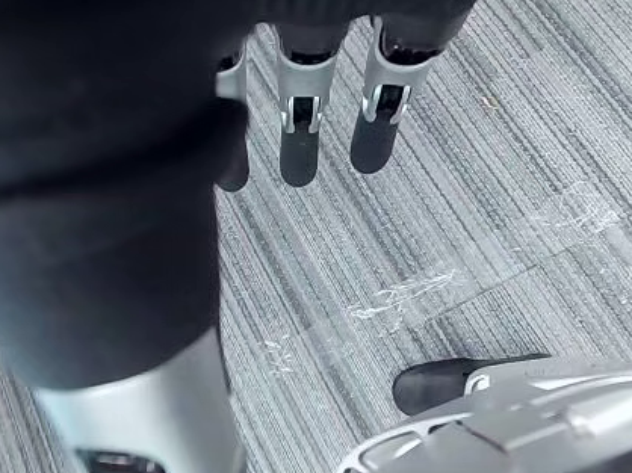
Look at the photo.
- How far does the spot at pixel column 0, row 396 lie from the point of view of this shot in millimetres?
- 681mm or so.
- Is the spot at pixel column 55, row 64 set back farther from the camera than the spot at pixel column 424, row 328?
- no
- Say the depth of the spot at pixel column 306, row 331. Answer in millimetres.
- It's 608mm away.
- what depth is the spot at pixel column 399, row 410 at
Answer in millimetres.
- Looks like 568mm.
